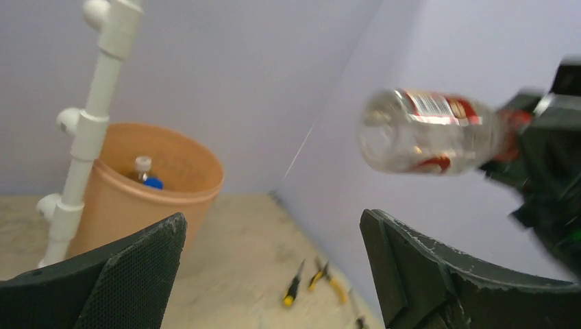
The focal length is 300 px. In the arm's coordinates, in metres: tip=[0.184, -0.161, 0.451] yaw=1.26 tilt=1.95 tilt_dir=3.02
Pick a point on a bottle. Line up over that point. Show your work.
Bottle: at (432, 133)
Where the gripper would land: below the picture
Error right in the picture: about 0.078 m
Error up in the picture: about 0.055 m
Picture right, in the arm's axes = (cos(yaw), sin(yaw)) = (cos(1.26), sin(1.26)) = (0.306, 0.952)
Picture up, in the arm's axes = (-sin(yaw), cos(yaw)) = (-0.952, 0.306)
Move = error right * picture right + error up * picture up = 0.078 * (0.306, 0.952) + 0.055 * (-0.952, 0.306) = (-0.028, 0.091) m
Goal = tip + move = (0.184, -0.161) + (-0.028, 0.091) = (0.156, -0.070) m
Distance to move = sqrt((-0.028)^2 + 0.091^2) = 0.095 m
Lined up to begin with (within 0.02 m)? 0.095 >= 0.02, so no
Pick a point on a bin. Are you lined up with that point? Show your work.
Bin: at (126, 205)
Where the gripper would land: below the picture
Error right in the picture: about -0.157 m
Error up in the picture: about 0.260 m
Picture right, in the arm's axes = (cos(yaw), sin(yaw)) = (cos(1.26), sin(1.26)) = (0.306, 0.952)
Picture up, in the arm's axes = (-sin(yaw), cos(yaw)) = (-0.952, 0.306)
Move = error right * picture right + error up * picture up = -0.157 * (0.306, 0.952) + 0.260 * (-0.952, 0.306) = (-0.296, -0.070) m
Goal = tip + move = (0.184, -0.161) + (-0.296, -0.070) = (-0.112, -0.231) m
Distance to move = sqrt((-0.296)^2 + (-0.070)^2) = 0.304 m
Lined up (within 0.02 m)? 0.304 >= 0.02, so no
